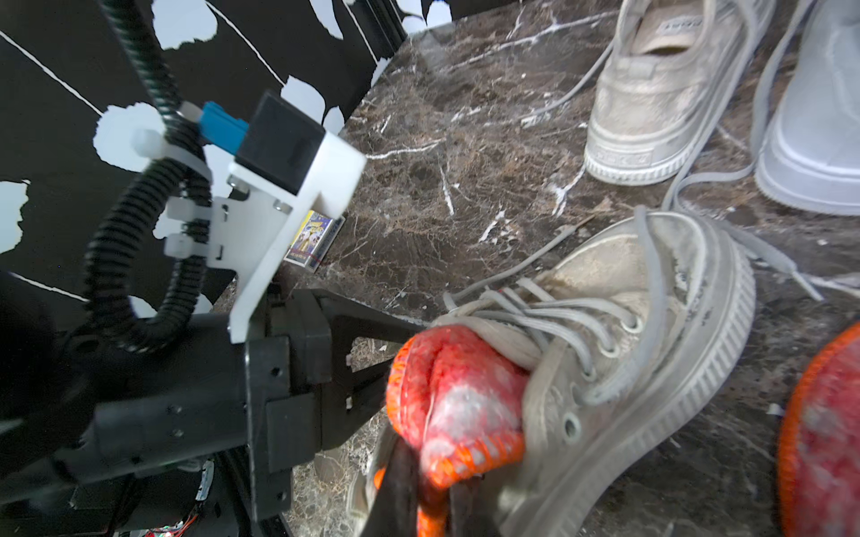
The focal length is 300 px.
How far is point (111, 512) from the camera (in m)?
0.25
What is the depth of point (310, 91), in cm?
60.0
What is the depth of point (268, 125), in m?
0.12
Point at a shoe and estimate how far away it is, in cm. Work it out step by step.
Location: (664, 81)
Edge pixels: (606, 64), (720, 100)
Apparent size = √((720 - 606)² + (100 - 64)²) = 120 px
Real size ≈ 8.7 cm
Distance from the camera = focal length · real size / apparent size = 300 · 8.7 / 120 = 21.8 cm
